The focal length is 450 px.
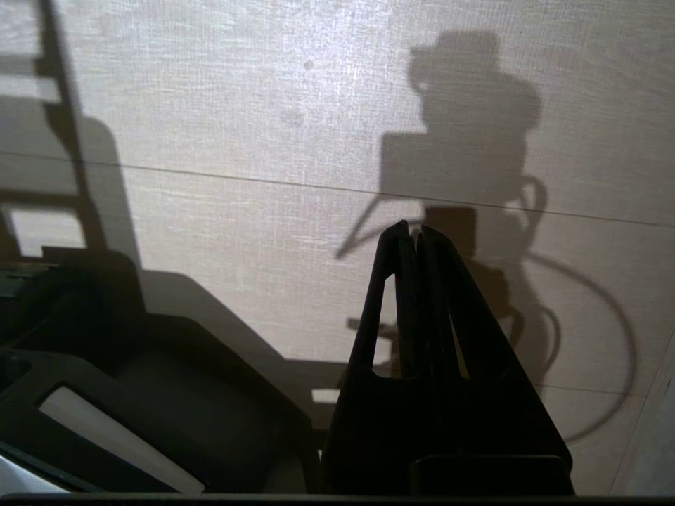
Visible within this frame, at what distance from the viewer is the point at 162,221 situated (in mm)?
468

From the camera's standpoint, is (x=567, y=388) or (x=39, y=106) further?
(x=567, y=388)

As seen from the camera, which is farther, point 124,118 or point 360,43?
point 124,118

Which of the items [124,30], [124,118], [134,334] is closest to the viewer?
[124,30]

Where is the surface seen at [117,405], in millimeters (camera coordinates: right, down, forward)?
(-147, 103, 320)

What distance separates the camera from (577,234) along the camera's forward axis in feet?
1.38

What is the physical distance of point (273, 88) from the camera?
1.338ft

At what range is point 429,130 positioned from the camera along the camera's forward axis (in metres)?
0.40

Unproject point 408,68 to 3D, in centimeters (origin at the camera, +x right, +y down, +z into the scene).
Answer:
(6.2, -15.9, 38.6)

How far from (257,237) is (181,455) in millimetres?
210

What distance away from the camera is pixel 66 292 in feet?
1.45

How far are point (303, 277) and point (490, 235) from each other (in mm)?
193

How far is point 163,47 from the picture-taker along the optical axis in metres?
0.41

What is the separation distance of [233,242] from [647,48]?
0.41 metres

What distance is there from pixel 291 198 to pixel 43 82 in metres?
0.24

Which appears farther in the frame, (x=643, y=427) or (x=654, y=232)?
(x=643, y=427)

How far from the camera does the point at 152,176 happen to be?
452 mm

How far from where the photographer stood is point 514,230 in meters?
0.43

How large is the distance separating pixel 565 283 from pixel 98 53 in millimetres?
486

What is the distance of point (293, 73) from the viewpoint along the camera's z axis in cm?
40.1

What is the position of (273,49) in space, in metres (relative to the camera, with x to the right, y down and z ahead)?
(-0.054, -0.175, 0.395)

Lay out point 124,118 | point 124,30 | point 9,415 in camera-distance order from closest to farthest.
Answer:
point 9,415 → point 124,30 → point 124,118

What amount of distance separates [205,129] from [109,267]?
186 mm
